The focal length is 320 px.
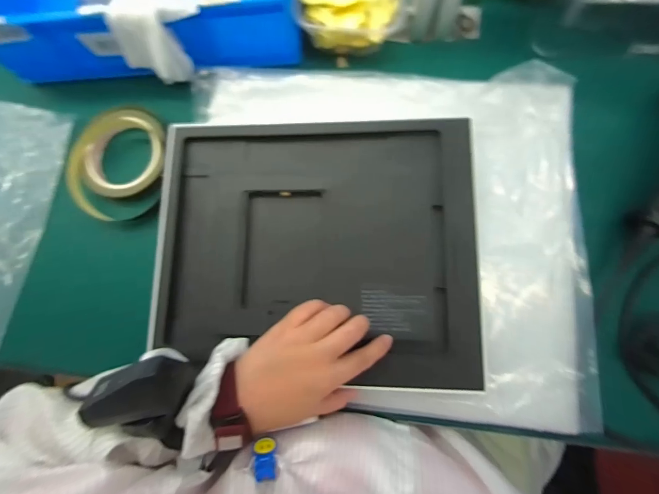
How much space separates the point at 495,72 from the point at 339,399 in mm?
330

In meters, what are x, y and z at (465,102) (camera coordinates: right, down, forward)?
(0.129, -0.137, 0.307)

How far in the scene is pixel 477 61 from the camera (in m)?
0.320

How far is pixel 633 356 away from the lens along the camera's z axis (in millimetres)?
289

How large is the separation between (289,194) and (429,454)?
10.25 inches

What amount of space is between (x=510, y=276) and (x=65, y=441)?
37.8 cm

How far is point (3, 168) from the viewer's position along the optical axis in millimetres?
372

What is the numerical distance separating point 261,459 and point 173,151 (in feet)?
0.950

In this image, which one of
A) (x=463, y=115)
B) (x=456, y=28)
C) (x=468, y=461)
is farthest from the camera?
(x=456, y=28)

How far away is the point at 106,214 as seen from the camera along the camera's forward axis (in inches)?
13.47

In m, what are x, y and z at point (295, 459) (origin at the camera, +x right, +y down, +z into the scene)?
(-0.026, 0.161, 0.246)

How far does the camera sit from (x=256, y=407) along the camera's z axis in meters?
0.240

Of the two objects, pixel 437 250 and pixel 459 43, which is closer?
pixel 437 250

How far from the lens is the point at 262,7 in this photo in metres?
0.295

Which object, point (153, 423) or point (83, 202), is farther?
point (83, 202)

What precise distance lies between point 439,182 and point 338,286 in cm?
13.5

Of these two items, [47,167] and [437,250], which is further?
[47,167]

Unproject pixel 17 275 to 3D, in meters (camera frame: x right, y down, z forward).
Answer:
(-0.347, 0.032, 0.360)

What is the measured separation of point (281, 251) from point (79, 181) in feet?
0.770

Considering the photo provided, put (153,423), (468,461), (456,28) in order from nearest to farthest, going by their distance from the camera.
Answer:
(153,423) < (468,461) < (456,28)

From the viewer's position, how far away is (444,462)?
0.879ft

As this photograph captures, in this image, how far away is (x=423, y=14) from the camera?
322 millimetres

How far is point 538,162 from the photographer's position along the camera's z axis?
12.07 inches
